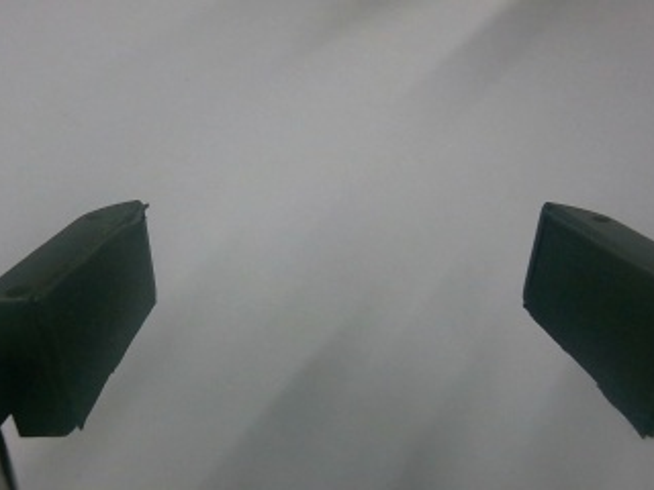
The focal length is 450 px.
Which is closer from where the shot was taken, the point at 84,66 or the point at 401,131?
the point at 401,131

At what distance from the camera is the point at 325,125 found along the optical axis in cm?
20.5

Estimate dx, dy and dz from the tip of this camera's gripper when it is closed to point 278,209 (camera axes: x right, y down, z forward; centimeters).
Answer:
(-2.0, -1.0, 6.7)

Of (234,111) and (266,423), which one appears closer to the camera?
(266,423)

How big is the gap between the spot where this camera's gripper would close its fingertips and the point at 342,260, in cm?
5.1

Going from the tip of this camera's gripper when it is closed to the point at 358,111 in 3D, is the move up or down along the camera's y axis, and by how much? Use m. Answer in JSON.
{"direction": "up", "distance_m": 0.059}

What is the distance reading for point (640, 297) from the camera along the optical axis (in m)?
0.069

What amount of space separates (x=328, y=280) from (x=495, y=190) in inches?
2.98

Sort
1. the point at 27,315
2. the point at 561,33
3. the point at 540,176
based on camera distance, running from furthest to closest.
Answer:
the point at 561,33 → the point at 540,176 → the point at 27,315

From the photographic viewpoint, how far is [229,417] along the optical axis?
0.127m

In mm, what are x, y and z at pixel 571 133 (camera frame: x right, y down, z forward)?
(103, -47, 190)

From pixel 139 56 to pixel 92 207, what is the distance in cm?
12.1

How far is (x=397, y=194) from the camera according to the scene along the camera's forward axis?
17.5 cm

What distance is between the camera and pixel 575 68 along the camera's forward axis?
0.218 m

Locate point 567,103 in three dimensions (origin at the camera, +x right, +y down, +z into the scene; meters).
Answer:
(0.108, -0.064, 0.203)

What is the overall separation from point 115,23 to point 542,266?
30.8 centimetres

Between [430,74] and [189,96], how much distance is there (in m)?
0.124

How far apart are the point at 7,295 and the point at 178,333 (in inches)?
3.30

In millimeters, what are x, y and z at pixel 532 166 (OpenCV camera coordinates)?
(82, -32, 180)

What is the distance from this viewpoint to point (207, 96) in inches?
8.89

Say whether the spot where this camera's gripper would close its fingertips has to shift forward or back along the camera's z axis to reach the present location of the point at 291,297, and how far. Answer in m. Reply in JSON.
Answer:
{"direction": "forward", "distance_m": 0.042}

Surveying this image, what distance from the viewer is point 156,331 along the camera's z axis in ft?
0.476

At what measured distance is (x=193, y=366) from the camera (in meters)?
0.137

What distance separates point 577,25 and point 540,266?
0.218 meters

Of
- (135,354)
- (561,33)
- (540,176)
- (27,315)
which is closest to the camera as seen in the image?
(27,315)

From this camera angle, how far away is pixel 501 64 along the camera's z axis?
0.225m

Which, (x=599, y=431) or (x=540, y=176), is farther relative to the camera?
(x=540, y=176)
